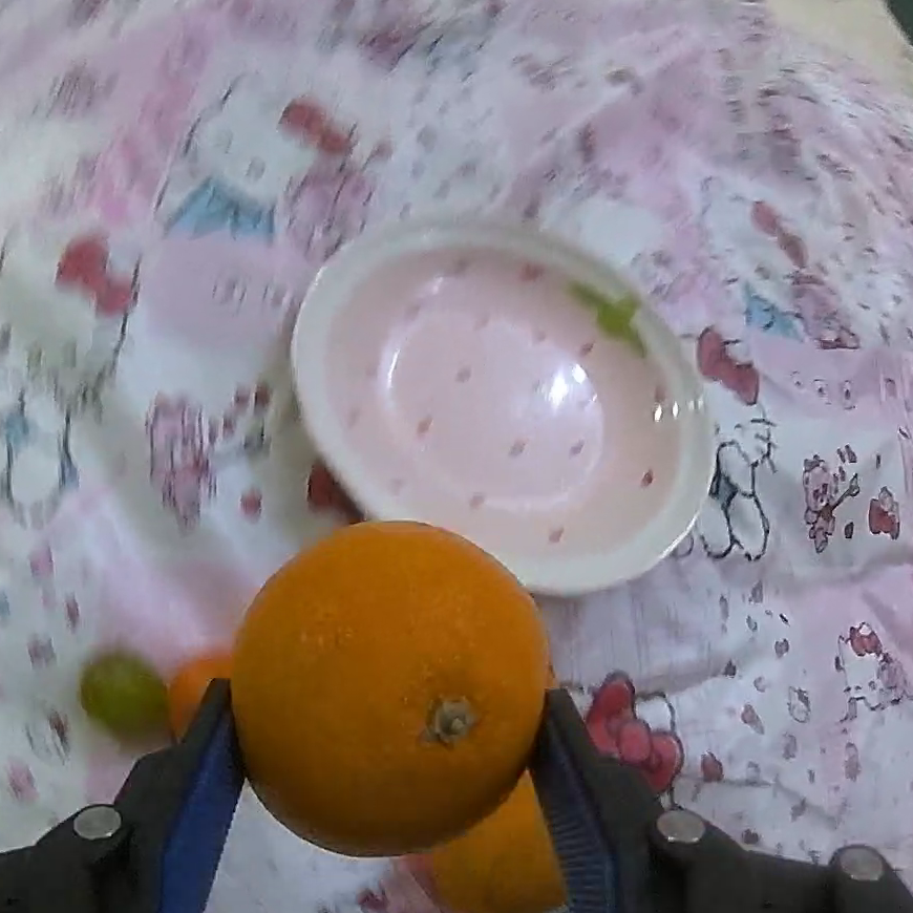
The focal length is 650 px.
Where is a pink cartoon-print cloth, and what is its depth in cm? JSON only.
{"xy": [54, 452], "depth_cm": 23.1}
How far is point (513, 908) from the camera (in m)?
0.193
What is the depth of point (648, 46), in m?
0.365
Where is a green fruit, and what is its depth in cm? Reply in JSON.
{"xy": [123, 695], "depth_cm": 20.1}
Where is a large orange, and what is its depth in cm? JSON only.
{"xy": [391, 671], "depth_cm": 9.8}
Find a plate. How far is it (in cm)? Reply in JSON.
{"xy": [490, 386], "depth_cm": 29.8}
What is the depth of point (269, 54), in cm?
31.4
